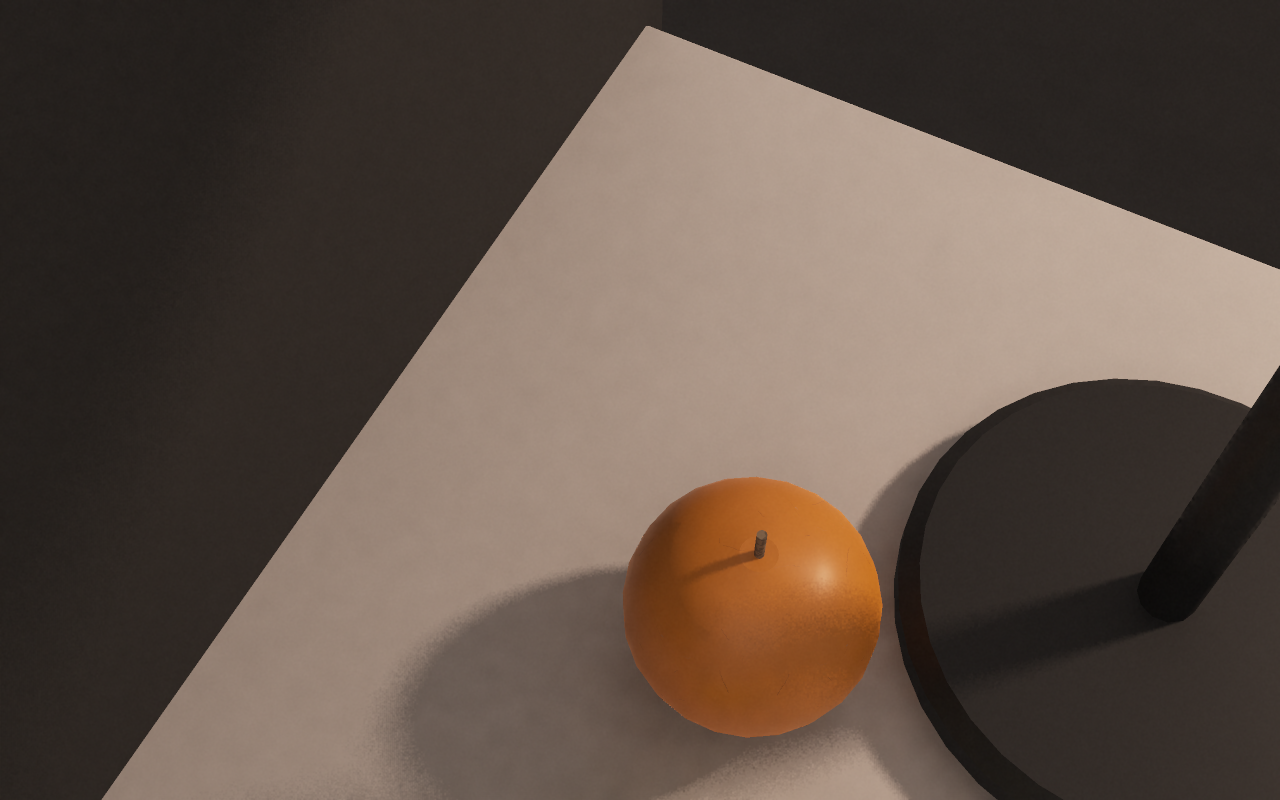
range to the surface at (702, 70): 53.7 centimeters
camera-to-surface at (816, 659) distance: 37.8 centimeters
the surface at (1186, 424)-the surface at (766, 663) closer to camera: The surface at (766, 663)
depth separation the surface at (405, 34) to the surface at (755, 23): 114.7 centimeters
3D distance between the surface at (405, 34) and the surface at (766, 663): 17.3 centimeters
